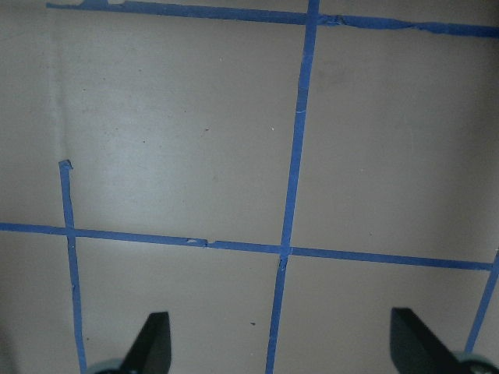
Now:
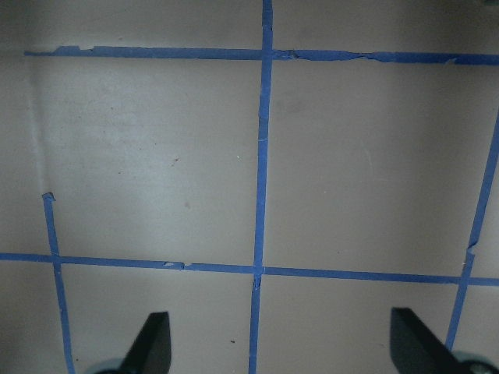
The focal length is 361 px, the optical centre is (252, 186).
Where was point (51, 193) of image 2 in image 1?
[68, 161]
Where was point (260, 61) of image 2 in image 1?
[304, 26]
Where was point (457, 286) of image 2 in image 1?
[488, 273]
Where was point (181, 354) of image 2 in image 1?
[197, 336]
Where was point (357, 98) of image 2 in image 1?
[404, 71]
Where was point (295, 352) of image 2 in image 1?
[317, 336]
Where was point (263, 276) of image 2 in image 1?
[290, 256]
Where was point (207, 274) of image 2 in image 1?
[230, 253]
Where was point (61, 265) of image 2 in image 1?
[76, 238]
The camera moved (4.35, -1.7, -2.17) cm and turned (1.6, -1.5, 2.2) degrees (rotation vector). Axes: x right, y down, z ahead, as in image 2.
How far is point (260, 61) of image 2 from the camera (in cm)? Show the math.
In image 1: (304, 26)
Lens distortion: small
With the camera's turn undone = (304, 26) rotated by (-1.6, 1.5, -2.2) degrees = (307, 35)
Shift in x = 307 - 260 = 47 px
Pixels from centre = 307 - 252 = 55 px
Depth = (focal length * move right - pixels from centre * move ahead) / shift = (361 * 4.35 - 55 * (-2.17)) / 47 = (1570.35 - (-119.35)) / 47 = 1689.7 / 47 = 36.0 cm
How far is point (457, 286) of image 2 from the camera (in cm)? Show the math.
In image 1: (488, 273)
Lens distortion: small
With the camera's turn undone = (488, 273) rotated by (-1.6, 1.5, -2.2) degrees = (507, 276)
Shift in x = 507 - 457 = 50 px
Pixels from centre = 507 - 252 = 255 px
Depth = (focal length * move right - pixels from centre * move ahead) / shift = (361 * 4.35 - 255 * (-2.17)) / 50 = (1570.35 - (-553.35)) / 50 = 2123.7 / 50 = 42.5 cm
